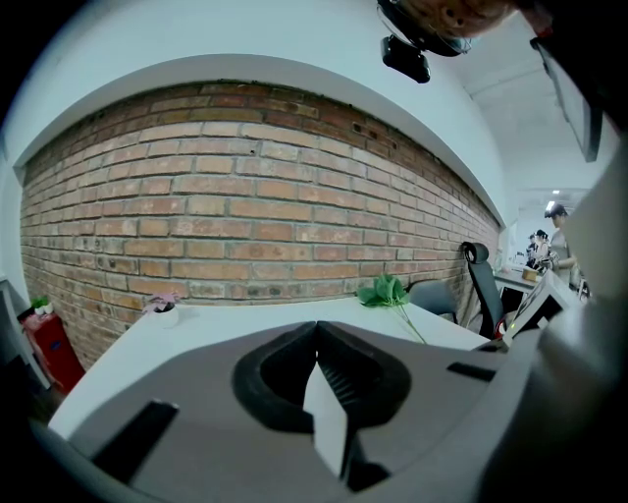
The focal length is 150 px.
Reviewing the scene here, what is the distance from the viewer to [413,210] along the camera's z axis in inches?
22.17

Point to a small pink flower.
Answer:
[162, 303]

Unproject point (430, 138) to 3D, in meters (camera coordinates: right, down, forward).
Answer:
(0.479, -0.471, 0.432)

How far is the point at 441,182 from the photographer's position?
0.62 metres

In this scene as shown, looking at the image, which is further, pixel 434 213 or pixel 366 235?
pixel 434 213

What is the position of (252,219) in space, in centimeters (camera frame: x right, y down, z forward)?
(-16.5, -8.3, 37.1)

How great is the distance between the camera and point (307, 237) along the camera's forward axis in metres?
0.43

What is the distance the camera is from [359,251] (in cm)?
49.1

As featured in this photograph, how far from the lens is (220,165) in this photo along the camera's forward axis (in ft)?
1.06

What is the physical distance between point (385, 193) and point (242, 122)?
1.719ft

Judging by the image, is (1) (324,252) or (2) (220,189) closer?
(2) (220,189)

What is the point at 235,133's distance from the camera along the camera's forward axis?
31.9 cm

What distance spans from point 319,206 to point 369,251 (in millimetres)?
237

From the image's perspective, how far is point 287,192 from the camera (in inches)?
15.37

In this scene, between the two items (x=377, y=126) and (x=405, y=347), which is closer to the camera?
(x=405, y=347)

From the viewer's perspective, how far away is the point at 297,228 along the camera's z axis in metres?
0.41

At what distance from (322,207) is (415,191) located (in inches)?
18.23
